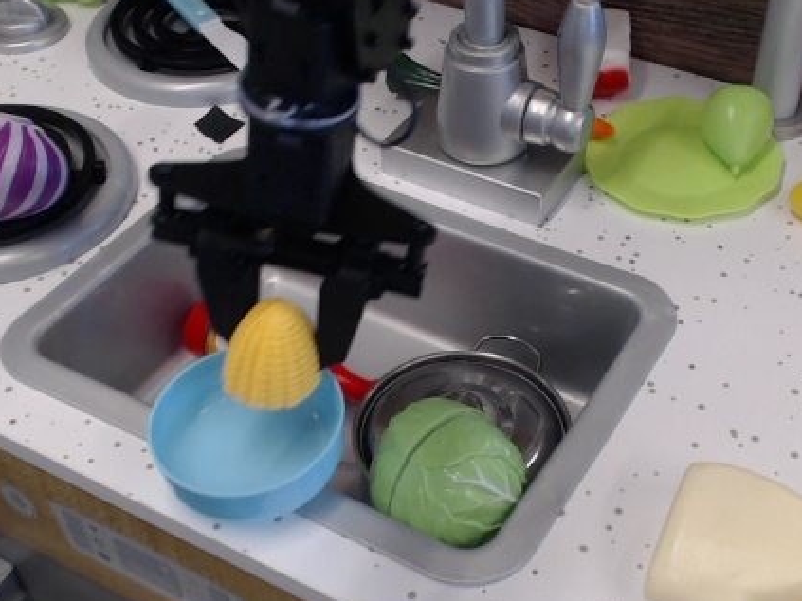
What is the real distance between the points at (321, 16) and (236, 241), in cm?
10.0
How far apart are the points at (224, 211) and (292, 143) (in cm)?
5.0
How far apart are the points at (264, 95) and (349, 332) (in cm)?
9.6
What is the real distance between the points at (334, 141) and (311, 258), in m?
0.054
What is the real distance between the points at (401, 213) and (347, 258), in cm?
2.5
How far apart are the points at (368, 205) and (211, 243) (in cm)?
5.6
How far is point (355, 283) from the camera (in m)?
0.403
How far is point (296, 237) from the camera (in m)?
0.414
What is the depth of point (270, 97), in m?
0.363
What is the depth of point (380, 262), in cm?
41.2
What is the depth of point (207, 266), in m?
0.408
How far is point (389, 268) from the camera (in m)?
0.411
